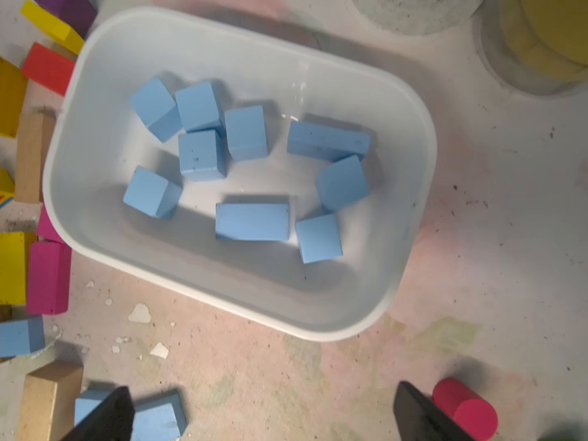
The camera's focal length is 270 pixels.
Operator: Along the hand's own axes, what displacement gets it to the blue cube at 154,193? Answer in a sentence.
Robot: The move is 84 mm to the left, 21 mm up and 147 mm forward.
Operator: Are my finger tips less than 70 mm off from the blue brick at 341,183? True or false?
Robot: False
Operator: How much lateral travel brings the tool tip in line with the blue block at 316,141? Answer in a sentence.
Robot: I'd say 43 mm to the right.
Operator: What's the vertical misalignment between the gripper heading and the blue block at 316,141, seen in the wrist cam? Tell me briefly.
Robot: A correction of 57 mm up.
Operator: How far forward is the blue block at 316,141, measured from the fingertips along where the gripper points? Tell me briefly.
Robot: 154 mm ahead.
